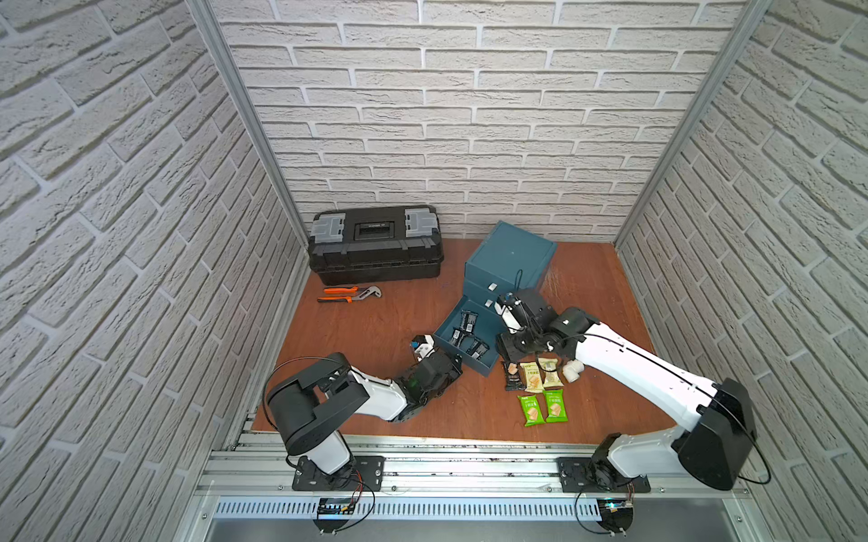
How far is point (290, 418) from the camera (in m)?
0.454
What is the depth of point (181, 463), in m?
0.694
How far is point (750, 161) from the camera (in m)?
0.725
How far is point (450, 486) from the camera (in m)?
0.754
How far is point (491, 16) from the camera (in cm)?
72.9
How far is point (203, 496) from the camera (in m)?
0.733
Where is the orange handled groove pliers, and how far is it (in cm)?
(355, 292), 107.5 cm
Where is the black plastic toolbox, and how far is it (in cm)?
(368, 245), 98.7 cm
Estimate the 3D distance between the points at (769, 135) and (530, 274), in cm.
56.6
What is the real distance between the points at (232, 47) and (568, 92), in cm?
83.8
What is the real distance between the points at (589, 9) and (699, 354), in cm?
88.7
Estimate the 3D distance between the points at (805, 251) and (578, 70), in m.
0.615
